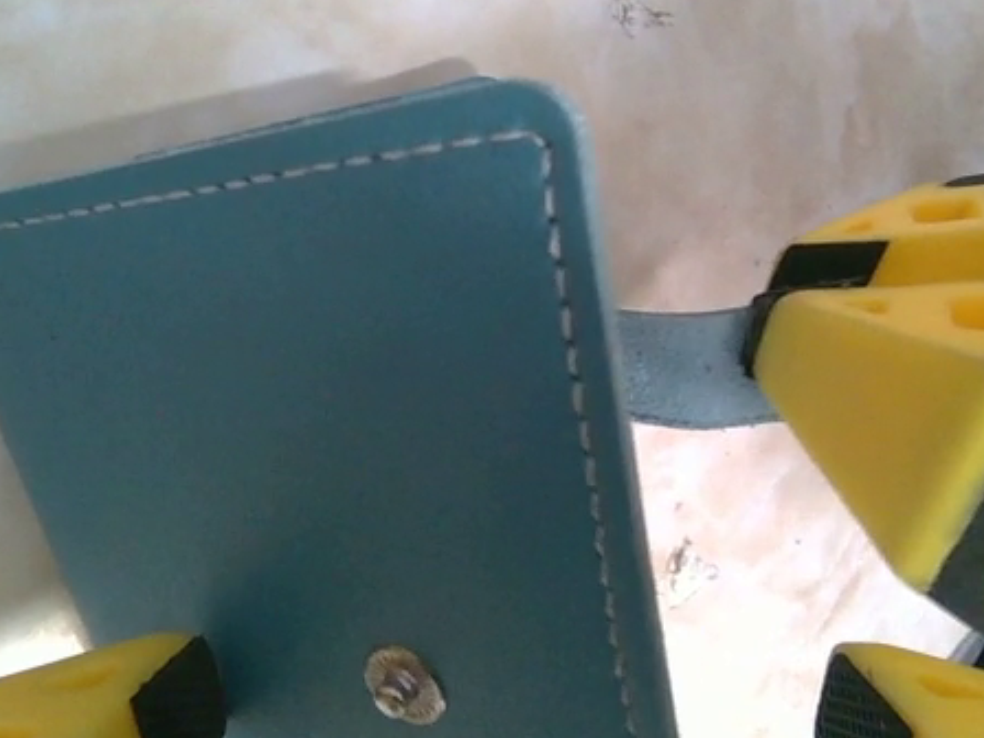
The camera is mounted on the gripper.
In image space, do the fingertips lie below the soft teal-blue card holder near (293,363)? yes
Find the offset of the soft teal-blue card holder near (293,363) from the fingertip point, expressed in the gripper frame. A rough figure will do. 20 millimetres to the left, 39 millimetres up, 2 millimetres back
